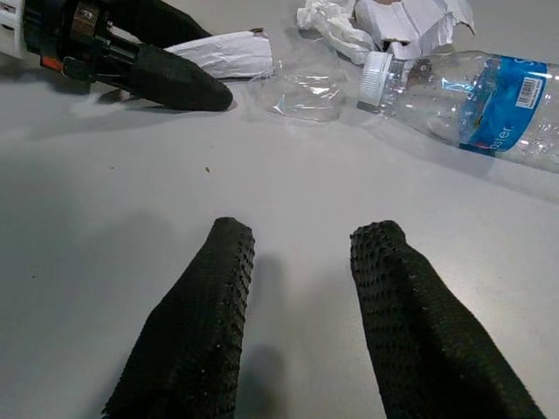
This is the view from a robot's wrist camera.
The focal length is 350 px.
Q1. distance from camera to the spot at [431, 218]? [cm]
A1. 17.2 cm

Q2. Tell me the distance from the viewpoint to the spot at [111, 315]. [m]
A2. 0.130 m

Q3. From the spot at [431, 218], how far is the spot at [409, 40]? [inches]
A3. 5.4 in

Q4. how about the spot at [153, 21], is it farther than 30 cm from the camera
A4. no

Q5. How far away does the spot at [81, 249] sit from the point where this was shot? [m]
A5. 0.147 m

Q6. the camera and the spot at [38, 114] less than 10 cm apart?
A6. no

